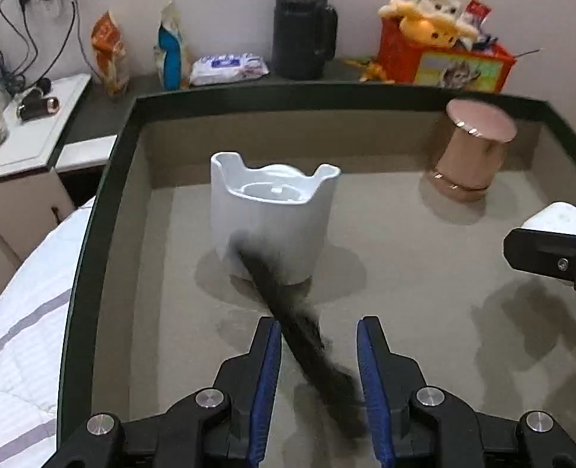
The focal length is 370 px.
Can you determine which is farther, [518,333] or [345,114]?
[345,114]

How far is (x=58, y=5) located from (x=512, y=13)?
132.8cm

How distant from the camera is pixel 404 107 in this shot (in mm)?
205

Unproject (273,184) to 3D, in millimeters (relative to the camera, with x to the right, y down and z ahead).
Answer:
(-7, -22, 161)

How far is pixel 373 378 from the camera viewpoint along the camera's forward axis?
0.283ft

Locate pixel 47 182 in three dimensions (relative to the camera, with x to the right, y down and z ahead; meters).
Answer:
(-0.544, -0.114, 0.689)

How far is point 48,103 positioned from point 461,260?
0.934m

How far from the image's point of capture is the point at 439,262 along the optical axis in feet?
0.608

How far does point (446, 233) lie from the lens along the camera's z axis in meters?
0.198

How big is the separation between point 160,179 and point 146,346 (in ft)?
0.342

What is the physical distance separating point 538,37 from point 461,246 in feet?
4.132

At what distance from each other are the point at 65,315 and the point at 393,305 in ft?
0.557

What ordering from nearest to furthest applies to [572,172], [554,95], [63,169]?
[572,172], [63,169], [554,95]

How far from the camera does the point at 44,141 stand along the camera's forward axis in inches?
26.95

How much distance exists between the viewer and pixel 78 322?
0.111 meters

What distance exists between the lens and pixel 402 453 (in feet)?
0.200

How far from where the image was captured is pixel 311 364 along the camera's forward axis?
5.84 inches

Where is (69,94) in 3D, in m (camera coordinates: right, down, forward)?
(-0.585, -0.364, 0.796)

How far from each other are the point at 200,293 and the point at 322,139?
115 mm

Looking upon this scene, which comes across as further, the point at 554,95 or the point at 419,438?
the point at 554,95

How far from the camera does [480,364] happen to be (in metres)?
0.150

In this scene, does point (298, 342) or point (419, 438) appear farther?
point (298, 342)

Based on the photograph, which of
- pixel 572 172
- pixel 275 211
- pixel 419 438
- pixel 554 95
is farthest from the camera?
pixel 554 95
